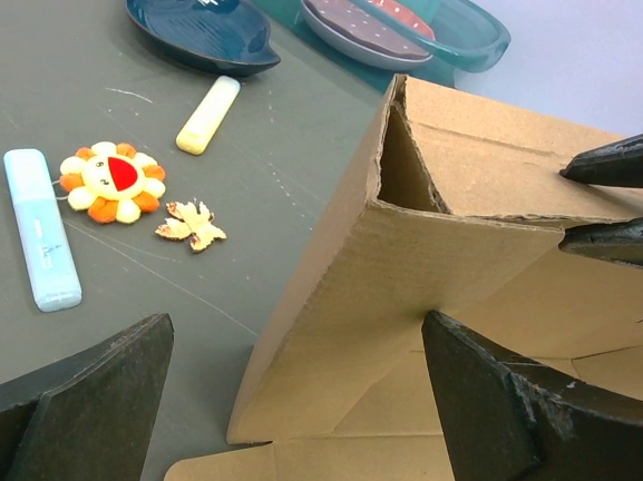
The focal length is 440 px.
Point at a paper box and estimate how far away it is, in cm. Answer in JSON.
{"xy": [448, 214], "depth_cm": 10.8}
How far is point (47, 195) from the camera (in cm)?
26.9
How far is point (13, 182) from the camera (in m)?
0.27
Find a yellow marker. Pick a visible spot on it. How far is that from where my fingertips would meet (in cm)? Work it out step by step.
Where the fingertips would meet: at (294, 324), depth ≈ 14.9 cm
Yellow marker: at (201, 127), depth ≈ 35.8 cm
Forward = object depth - fingertip depth = 35.8 - 14.9 = 20.9 cm
Right of the fingertips ≈ -7.6 cm
Down from the fingertips ≈ -13.5 cm
Total distance = sqrt(forward^2 + right^2 + down^2) = sqrt(20.9^2 + (-7.6)^2 + (-13.5)^2) = 26.0 cm
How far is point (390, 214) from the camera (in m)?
0.10
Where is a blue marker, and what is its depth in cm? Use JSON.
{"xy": [47, 253], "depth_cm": 24.6}
